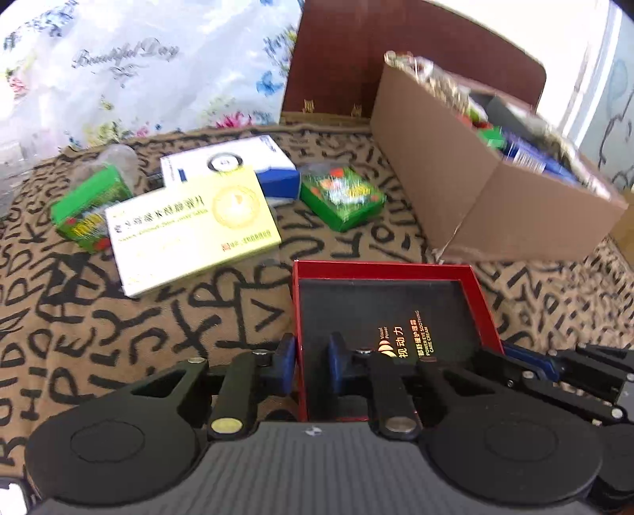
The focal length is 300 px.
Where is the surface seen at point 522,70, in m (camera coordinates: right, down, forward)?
(0.384, -0.362, 0.339)

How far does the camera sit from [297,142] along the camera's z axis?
344 mm

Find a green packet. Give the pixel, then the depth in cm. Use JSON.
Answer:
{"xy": [340, 195], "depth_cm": 26.0}

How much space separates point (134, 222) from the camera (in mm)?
173

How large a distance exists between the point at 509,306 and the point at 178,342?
0.853ft

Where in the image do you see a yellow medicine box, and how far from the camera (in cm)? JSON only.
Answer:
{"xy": [190, 221], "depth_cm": 18.7}

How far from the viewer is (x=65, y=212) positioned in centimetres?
14.7

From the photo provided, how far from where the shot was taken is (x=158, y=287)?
0.611ft

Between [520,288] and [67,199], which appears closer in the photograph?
[67,199]

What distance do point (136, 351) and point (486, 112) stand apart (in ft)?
1.39

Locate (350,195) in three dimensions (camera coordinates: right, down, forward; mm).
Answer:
(35, -66, 262)

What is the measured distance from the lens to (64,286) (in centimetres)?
17.2

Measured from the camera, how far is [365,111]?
0.40 metres

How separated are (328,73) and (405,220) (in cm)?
24.4

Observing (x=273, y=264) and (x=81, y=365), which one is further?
(x=273, y=264)

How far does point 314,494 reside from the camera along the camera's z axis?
0.134ft

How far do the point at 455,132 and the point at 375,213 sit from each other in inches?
4.25

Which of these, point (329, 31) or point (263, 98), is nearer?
point (329, 31)

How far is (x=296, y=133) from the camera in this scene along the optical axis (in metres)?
0.36

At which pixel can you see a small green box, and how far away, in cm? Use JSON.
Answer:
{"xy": [89, 206], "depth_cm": 15.5}
